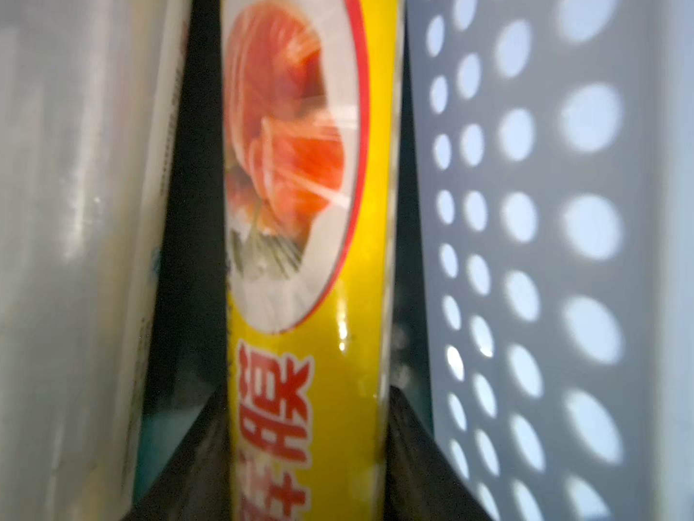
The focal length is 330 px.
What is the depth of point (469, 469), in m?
0.092
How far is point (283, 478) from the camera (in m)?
0.067
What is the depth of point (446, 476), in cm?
6.4
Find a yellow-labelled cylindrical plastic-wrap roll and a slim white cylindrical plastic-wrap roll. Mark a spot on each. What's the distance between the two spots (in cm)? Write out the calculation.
Yellow-labelled cylindrical plastic-wrap roll: pixel (312, 31), depth ≈ 6.1 cm
Slim white cylindrical plastic-wrap roll: pixel (45, 19), depth ≈ 5.6 cm
Gap across the image ≈ 4.6 cm
Depth gap = 6.1 − 5.6 = 0.5 cm
Straight-line distance = √(gap across the image² + depth gap²) = √(4.6² + 0.5²) = 4.6 cm
